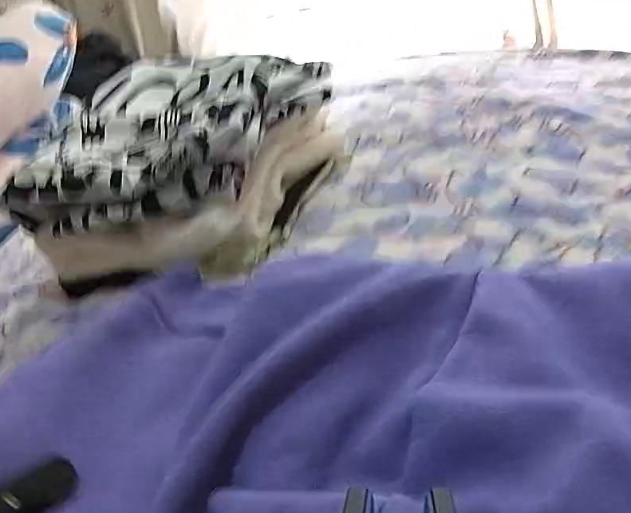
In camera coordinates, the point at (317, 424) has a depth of 0.195 m.
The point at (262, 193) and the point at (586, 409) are 0.349 m apart.
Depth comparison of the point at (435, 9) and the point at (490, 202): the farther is the point at (435, 9).
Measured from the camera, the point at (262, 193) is 0.444 m away.
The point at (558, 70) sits 0.842 m from the camera.
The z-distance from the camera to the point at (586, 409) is 0.146 m.
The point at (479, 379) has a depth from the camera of 0.190 m.
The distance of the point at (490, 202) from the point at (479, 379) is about 0.269 m.
